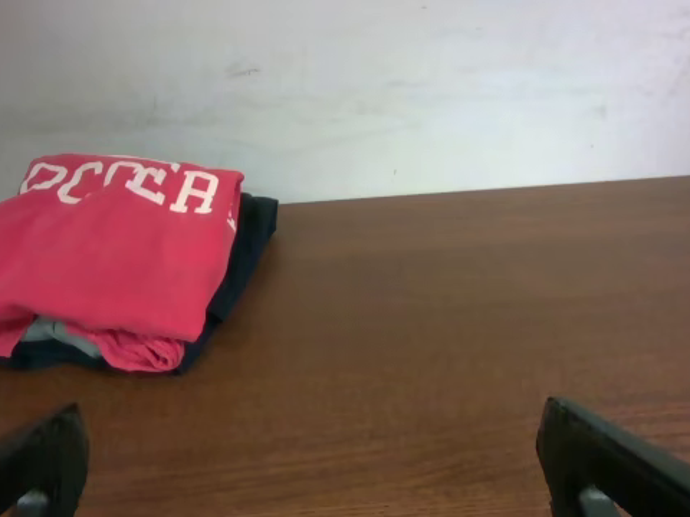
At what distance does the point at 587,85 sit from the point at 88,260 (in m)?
0.601

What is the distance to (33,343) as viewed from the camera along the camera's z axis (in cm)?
34.8

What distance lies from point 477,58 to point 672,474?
57.9 cm

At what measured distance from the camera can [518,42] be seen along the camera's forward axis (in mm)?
564

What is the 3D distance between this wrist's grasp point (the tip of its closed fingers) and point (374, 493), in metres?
0.199

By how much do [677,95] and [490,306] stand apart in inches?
17.30

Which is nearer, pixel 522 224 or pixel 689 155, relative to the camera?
pixel 522 224

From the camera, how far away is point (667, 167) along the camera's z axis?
669mm

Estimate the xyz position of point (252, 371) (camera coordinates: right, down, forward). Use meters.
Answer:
(-0.071, 0.086, 0.353)

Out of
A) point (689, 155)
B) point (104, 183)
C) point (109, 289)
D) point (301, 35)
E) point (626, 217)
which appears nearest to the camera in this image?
point (109, 289)

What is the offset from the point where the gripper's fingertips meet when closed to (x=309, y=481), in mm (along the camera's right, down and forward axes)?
(-14, 98, 178)

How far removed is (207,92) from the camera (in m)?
0.542

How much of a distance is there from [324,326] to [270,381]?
2.89 inches

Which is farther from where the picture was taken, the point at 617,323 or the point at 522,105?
the point at 522,105

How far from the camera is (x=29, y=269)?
0.315 m

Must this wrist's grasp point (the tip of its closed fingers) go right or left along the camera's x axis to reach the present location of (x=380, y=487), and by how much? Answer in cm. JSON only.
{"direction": "right", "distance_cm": 2.7}

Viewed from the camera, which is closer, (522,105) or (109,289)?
(109,289)

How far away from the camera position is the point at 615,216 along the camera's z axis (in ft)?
1.882

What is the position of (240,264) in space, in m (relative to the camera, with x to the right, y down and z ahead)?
(-0.099, 0.006, 0.436)

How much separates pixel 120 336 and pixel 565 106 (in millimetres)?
581

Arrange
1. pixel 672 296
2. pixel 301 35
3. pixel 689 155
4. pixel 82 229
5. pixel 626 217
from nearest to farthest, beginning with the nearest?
pixel 82 229 → pixel 672 296 → pixel 301 35 → pixel 626 217 → pixel 689 155

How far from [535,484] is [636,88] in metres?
0.547

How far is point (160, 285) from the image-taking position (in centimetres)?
33.6

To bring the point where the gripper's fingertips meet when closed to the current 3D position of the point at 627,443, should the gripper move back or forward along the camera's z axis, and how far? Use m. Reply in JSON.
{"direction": "back", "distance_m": 0.020}

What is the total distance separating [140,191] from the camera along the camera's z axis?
1.248ft

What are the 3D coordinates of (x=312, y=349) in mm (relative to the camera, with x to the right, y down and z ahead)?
(-27, 73, 374)

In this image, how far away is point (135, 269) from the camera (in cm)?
33.7
